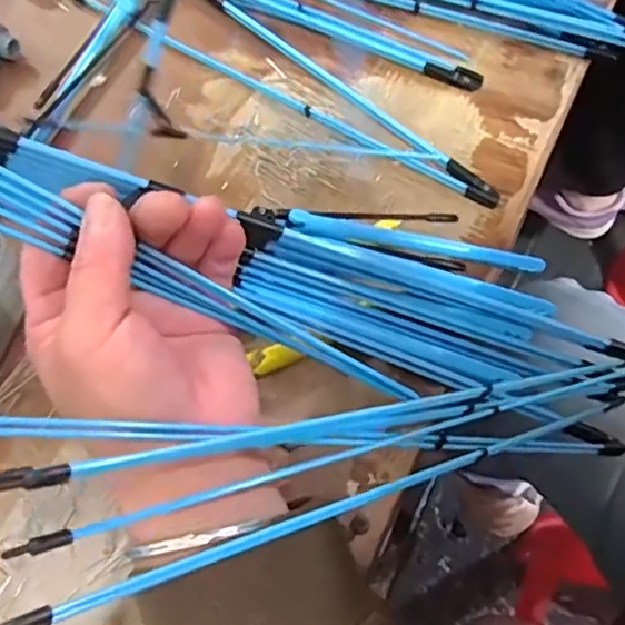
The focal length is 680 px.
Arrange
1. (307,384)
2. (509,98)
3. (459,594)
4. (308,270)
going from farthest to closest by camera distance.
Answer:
(459,594) > (509,98) > (307,384) > (308,270)

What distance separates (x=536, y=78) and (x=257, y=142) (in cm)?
16.9

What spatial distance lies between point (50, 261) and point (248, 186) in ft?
0.476

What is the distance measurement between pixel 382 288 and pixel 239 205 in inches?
4.31

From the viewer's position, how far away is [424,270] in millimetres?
321

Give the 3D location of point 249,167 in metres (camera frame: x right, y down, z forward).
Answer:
(-0.036, -0.083, 0.390)

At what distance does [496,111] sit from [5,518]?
0.336 meters

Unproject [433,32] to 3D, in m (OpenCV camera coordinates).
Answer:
(0.075, -0.173, 0.415)

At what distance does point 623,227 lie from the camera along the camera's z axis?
44.96 inches

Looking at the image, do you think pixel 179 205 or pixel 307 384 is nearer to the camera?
pixel 179 205

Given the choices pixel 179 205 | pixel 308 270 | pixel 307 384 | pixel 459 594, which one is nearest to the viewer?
pixel 179 205

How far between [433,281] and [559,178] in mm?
669

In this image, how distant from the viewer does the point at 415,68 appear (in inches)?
15.87

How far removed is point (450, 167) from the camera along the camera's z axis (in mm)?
368

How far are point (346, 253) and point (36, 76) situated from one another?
25.2 cm

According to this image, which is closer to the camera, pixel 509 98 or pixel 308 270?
pixel 308 270

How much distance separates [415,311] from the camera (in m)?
0.324

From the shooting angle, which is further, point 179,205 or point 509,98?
point 509,98

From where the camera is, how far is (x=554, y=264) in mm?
1258

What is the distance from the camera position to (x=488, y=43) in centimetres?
41.0

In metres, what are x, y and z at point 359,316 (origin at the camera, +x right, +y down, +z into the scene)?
(0.022, 0.002, 0.317)

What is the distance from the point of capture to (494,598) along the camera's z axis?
101.8 centimetres

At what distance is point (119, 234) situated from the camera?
245mm
